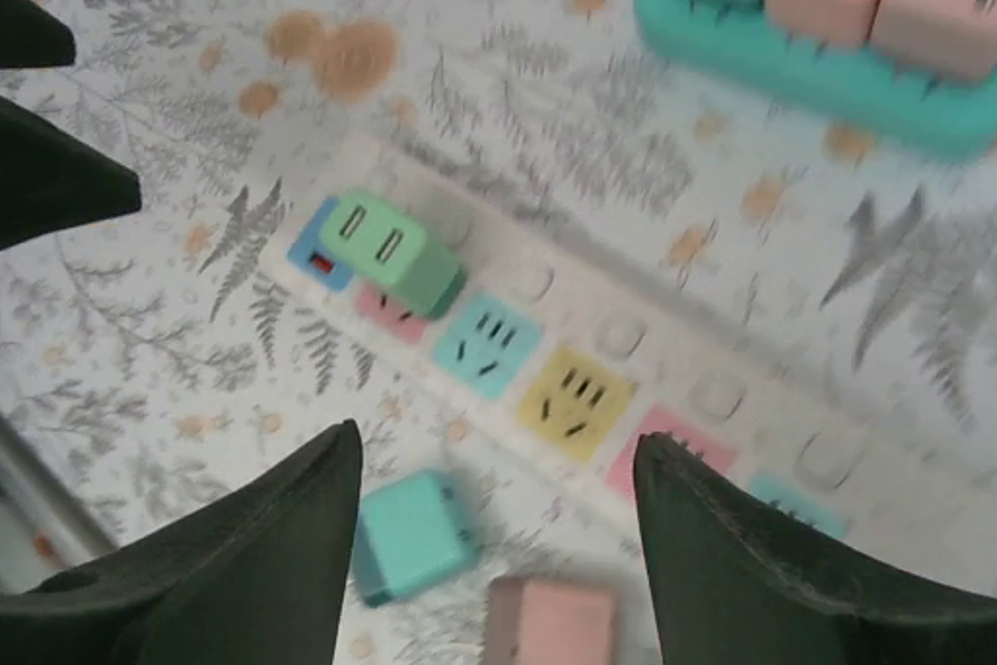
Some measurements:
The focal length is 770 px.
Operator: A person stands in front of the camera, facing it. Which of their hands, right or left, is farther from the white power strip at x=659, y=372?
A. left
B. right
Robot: B. right
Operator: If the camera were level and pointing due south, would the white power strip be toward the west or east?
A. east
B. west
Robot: B. west
